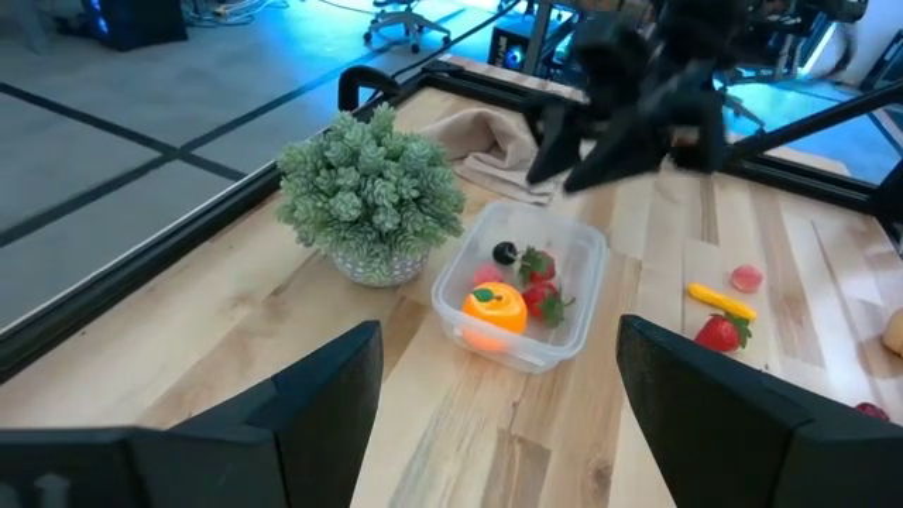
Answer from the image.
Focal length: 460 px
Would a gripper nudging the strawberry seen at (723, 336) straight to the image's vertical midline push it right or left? left
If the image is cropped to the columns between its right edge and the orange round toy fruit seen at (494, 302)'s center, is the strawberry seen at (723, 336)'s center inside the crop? yes
